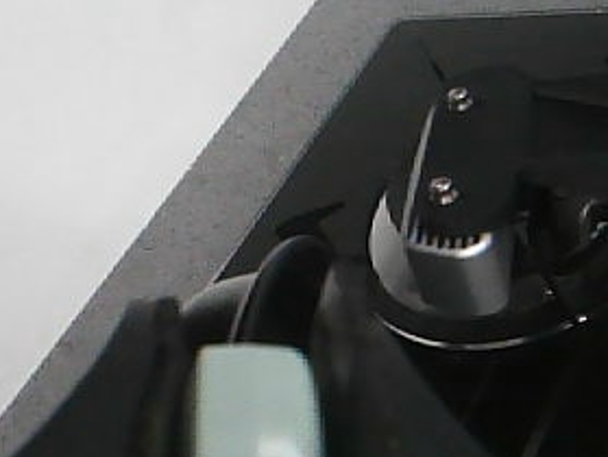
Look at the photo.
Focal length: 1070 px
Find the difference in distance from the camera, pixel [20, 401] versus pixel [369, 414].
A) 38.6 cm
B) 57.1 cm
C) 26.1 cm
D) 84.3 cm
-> B) 57.1 cm
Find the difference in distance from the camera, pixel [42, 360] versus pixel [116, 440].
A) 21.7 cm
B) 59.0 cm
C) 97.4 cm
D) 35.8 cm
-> B) 59.0 cm
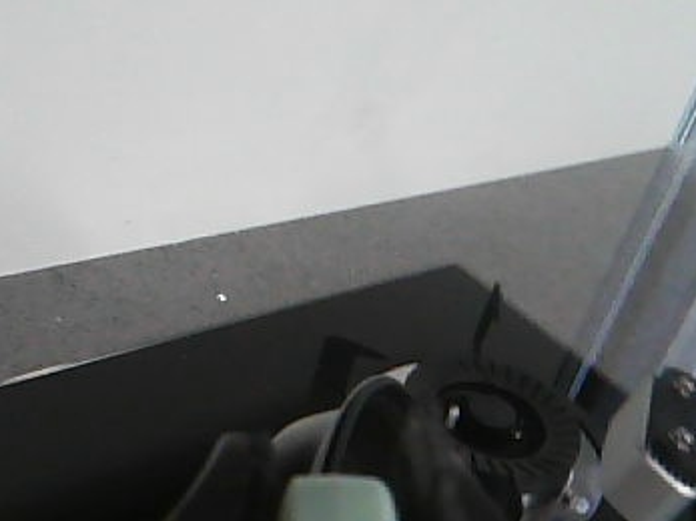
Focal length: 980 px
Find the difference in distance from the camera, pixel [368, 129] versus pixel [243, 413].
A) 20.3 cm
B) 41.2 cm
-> A) 20.3 cm
